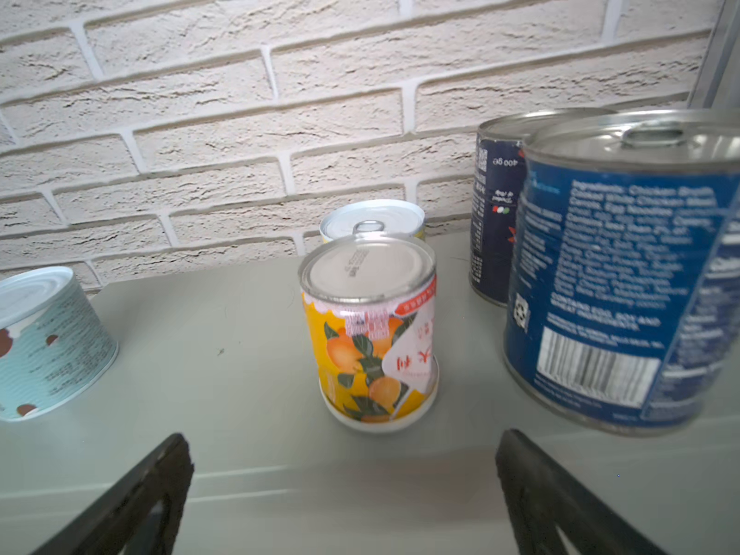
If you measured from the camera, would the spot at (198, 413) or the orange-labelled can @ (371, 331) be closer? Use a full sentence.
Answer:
In the depth comparison of the spot at (198, 413) and the orange-labelled can @ (371, 331), the closer one is the orange-labelled can @ (371, 331).
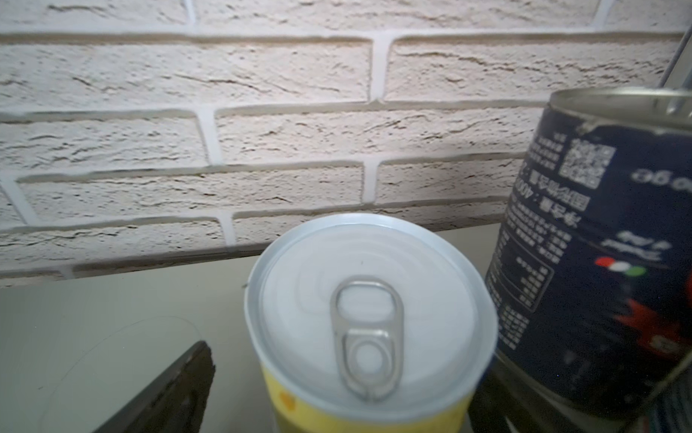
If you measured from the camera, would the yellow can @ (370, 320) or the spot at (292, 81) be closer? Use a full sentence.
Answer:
In the depth comparison of the yellow can @ (370, 320) and the spot at (292, 81), the closer one is the yellow can @ (370, 320).
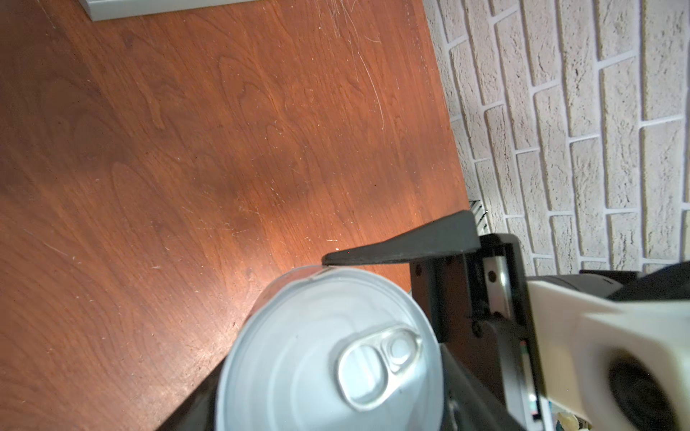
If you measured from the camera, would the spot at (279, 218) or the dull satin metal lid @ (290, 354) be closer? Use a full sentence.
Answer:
In the depth comparison of the spot at (279, 218) and the dull satin metal lid @ (290, 354), the closer one is the dull satin metal lid @ (290, 354).
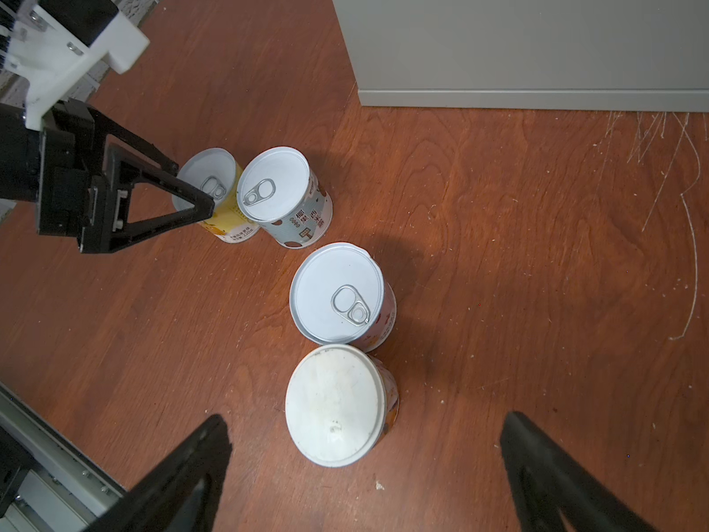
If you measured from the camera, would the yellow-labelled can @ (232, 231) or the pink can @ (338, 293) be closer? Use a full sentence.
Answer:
In the depth comparison of the yellow-labelled can @ (232, 231) and the pink can @ (338, 293), the closer one is the pink can.
